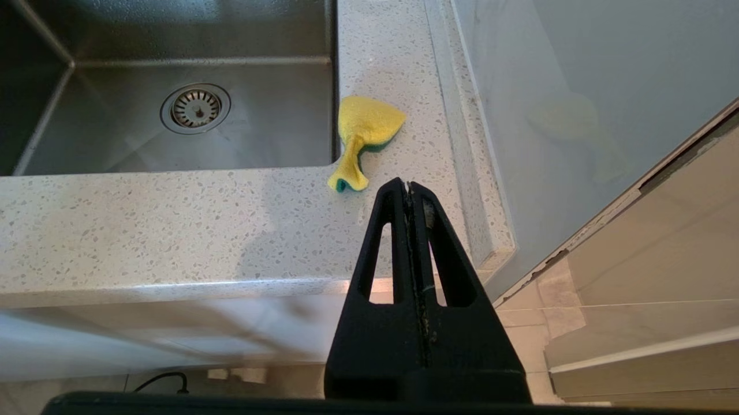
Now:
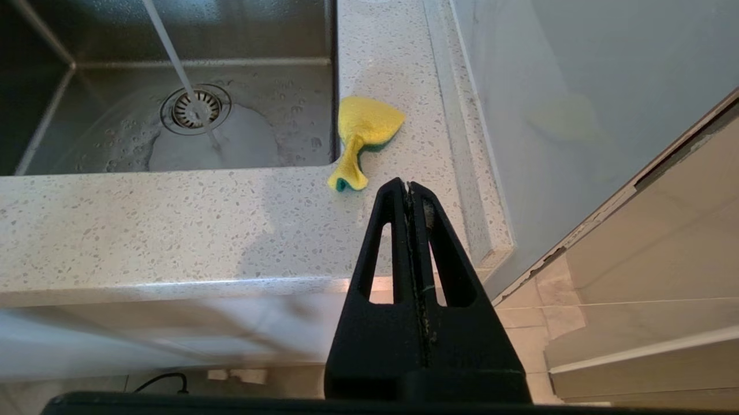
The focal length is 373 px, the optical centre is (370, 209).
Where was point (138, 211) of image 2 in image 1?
[137, 212]
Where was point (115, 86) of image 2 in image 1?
[114, 85]
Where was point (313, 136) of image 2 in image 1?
[312, 135]
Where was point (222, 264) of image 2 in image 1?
[221, 266]
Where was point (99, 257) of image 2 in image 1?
[98, 259]
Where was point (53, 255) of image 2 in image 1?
[52, 256]
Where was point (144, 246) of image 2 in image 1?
[143, 248]
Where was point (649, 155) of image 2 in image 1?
[654, 157]
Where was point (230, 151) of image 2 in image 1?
[230, 151]
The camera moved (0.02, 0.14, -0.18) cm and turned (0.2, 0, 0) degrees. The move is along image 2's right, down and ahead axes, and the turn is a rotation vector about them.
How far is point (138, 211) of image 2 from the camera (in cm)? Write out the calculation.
Match in image 1: (137, 212)
Lens distortion: small
Corrected for the turn = (137, 212) rotated by (-0.2, 0, 0) degrees = (137, 213)
Parallax in y = 213 - 211 = 2 px, too small to triangulate
Estimated depth ≈ 26.4 cm
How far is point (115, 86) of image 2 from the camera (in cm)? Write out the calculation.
Match in image 1: (114, 85)
Lens distortion: small
Corrected for the turn = (114, 85) rotated by (-0.2, 0, 0) degrees = (114, 86)
Parallax in x = 114 - 115 = -1 px, too small to triangulate
Estimated depth ≈ 63.7 cm
